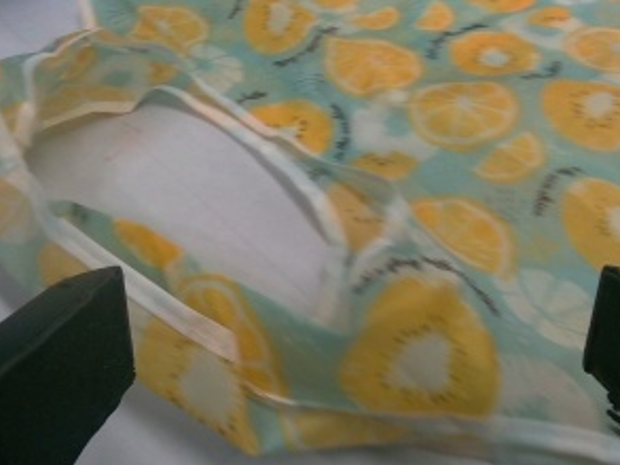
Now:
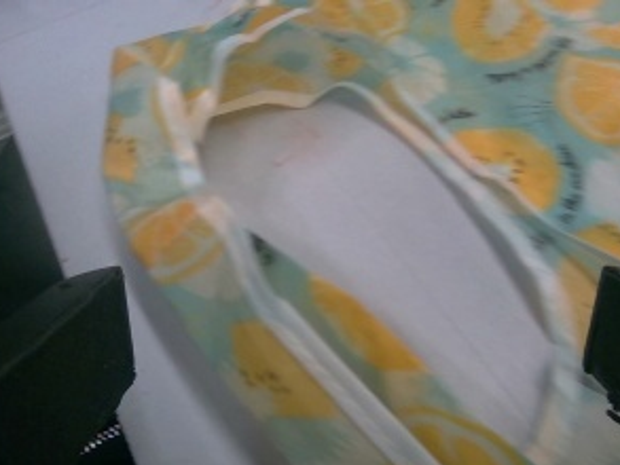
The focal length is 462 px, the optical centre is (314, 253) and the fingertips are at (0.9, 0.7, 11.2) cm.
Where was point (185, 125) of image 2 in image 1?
[4, 128]
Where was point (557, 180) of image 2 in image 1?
[331, 130]
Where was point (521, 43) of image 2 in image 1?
[295, 34]
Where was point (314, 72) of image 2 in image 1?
[136, 84]
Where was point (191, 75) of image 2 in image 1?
[10, 92]
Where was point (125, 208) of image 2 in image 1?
out of view
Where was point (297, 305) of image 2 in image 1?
[100, 240]
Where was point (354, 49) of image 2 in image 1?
[161, 59]
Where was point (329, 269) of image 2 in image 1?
[143, 221]
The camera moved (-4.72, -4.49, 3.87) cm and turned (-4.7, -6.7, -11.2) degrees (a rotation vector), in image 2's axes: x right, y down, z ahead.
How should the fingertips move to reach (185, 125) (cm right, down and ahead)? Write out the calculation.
Same point in image 1: (4, 128)
Lens distortion: small
With the camera's turn undone = (4, 128) rotated by (4.7, 6.7, 11.2) degrees = (101, 45)
Disparity in x = 101 − 185 = -84 px
Pixels from centre = 101 − 314 = -213 px
Depth = (focal length × move right − pixels from centre × move ahead) / disparity = (462 × (-4.72) − (-213) × 3.87) / (-84) = (-2180.64 − (-824.31)) / (-84) = -1356.33 / (-84) = 16.1 cm
Right of the camera = (x − centre x) × depth / focal length = (185 − 314) × 16.1 / 462 = -4.5 cm
Down from the camera = (y − centre y) × depth / focal length = (125 − 253) × 16.1 / 462 = -4.5 cm
From the fingertips = (right, down, depth) − fingertips = (-4.5, -4.5, 16.1) − (0.9, 0.7, 11.2) = (-5.4, -5.2, 4.9) cm
Would closing now pinch that exact spot? no
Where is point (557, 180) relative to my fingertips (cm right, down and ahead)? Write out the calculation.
Same point in image 1: (331, 130)
Lens distortion: small
With the camera's turn undone = (331, 130) rotated by (4.7, 6.7, 11.2) degrees = (415, 98)
Disparity in x = 415 − 557 = -142 px
Pixels from centre = 415 − 314 = 101 px
Depth = (focal length × move right − pixels from centre × move ahead) / disparity = (462 × (-4.72) − 101 × 3.87) / (-142) = (-2180.64 − 390.87) / (-142) = -2571.51 / (-142) = 18.1 cm
Right of the camera = (x − centre x) × depth / focal length = (557 − 314) × 18.1 / 462 = 9.5 cm
Down from the camera = (y − centre y) × depth / focal length = (180 − 253) × 18.1 / 462 = -2.9 cm
From the fingertips = (right, down, depth) − fingertips = (9.5, -2.9, 18.1) − (0.9, 0.7, 11.2) = (8.6, -3.6, 6.9) cm
Would closing now pinch that exact spot? no
